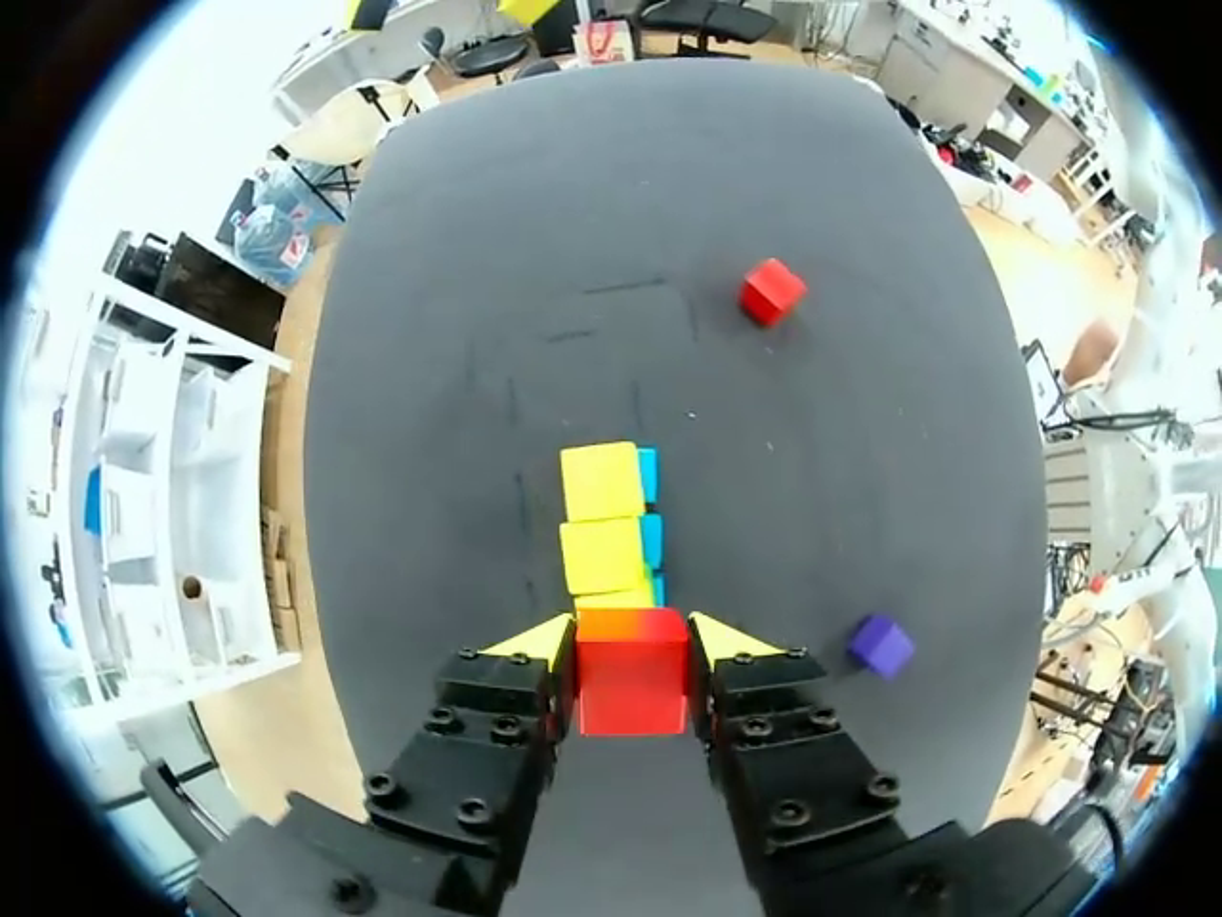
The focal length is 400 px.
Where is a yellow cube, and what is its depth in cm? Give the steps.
Position in the image: (600, 476)
Edge pixels: (564, 487), (640, 476)
Apparent size = √((640 − 564)² + (487 − 476)²) = 77 px
Actual size ≈ 3.2 cm
Distance from the camera = focal length × actual size ÷ apparent size = 400 × 3.2 ÷ 77 = 16.6 cm
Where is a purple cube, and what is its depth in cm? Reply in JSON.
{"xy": [881, 644], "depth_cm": 20.1}
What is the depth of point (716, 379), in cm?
25.6
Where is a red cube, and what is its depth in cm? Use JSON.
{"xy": [774, 287], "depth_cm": 22.8}
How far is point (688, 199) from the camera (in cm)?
27.4
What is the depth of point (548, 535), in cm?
25.4
